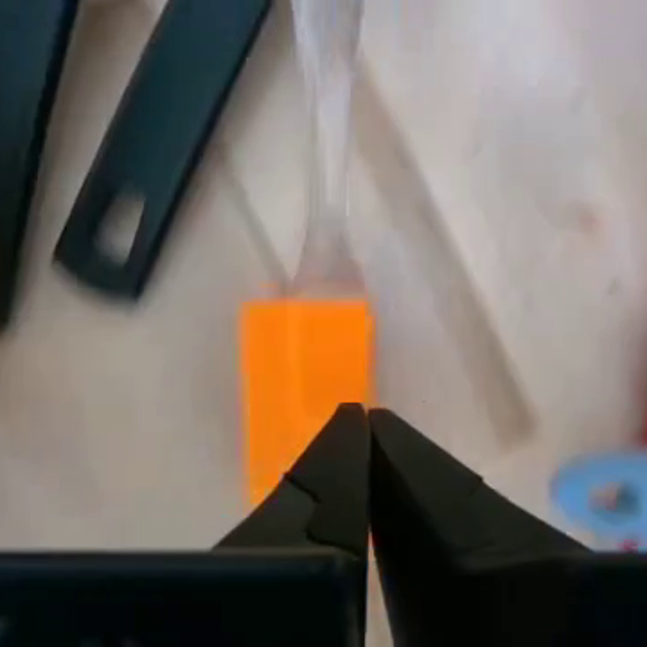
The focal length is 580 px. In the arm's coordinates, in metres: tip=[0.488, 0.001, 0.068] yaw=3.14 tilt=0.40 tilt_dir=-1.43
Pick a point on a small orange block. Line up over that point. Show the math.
Small orange block: pixel (306, 376)
Going straight down, the gripper lands at: (361, 407)
Gap right in the image ≈ -0.013 m
Gap up in the image ≈ 0.009 m
Image right, in the arm's axes = (cos(yaw), sin(yaw)) = (cos(3.14), sin(3.14)) = (-1.000, 0.002)
Image up, in the arm's axes = (-sin(yaw), cos(yaw)) = (-0.002, -1.000)
Move = gap right * image right + gap up * image up = -0.013 * (-1.000, 0.002) + 0.009 * (-0.002, -1.000) = (0.013, -0.009) m
Target = tip + move = (0.488, 0.001) + (0.013, -0.009) = (0.501, -0.008) m
Distance to move = sqrt(0.013^2 + (-0.009)^2) = 0.016 m
Lined up before moving (within 0.02 m)? 0.016 < 0.02, so yes
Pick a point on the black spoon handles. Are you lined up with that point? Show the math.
Black spoon handles: pixel (2, 162)
Going straight down, the gripper lands at: (361, 407)
Gap right in the image ≈ -0.091 m
Gap up in the image ≈ 0.064 m
Image right, in the arm's axes = (cos(yaw), sin(yaw)) = (cos(3.14), sin(3.14)) = (-1.000, 0.002)
Image up, in the arm's axes = (-sin(yaw), cos(yaw)) = (-0.002, -1.000)
Move = gap right * image right + gap up * image up = -0.091 * (-1.000, 0.002) + 0.064 * (-0.002, -1.000) = (0.091, -0.064) m
Target = tip + move = (0.488, 0.001) + (0.091, -0.064) = (0.579, -0.063) m
Distance to move = sqrt(0.091^2 + (-0.064)^2) = 0.111 m
Lined up (within 0.02 m)? 0.111 >= 0.02, so no
